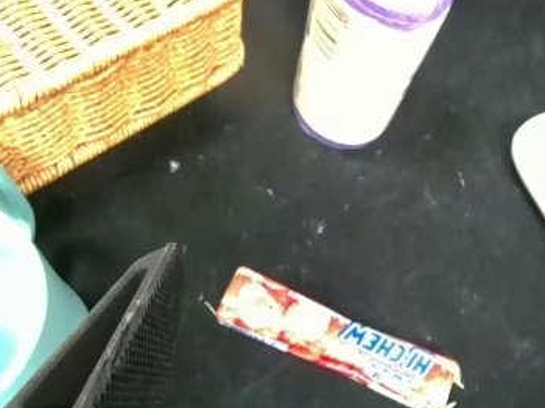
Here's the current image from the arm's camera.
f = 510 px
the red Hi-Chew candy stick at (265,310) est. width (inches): 1.0
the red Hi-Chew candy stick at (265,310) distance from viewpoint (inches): 10.0
